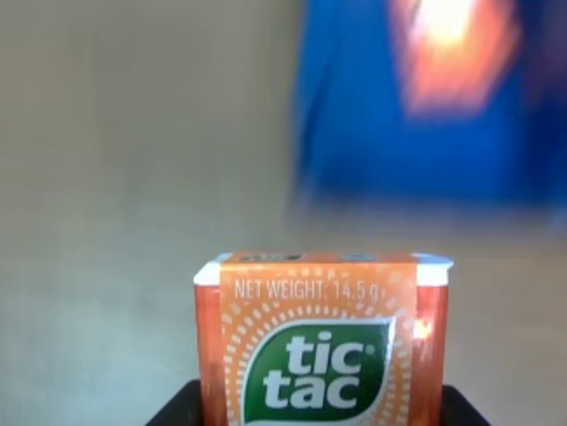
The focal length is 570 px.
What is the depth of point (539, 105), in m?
0.230
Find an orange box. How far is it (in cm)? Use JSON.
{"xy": [320, 323], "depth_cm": 7.4}
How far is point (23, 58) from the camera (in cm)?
23.0
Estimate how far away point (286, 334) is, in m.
0.074
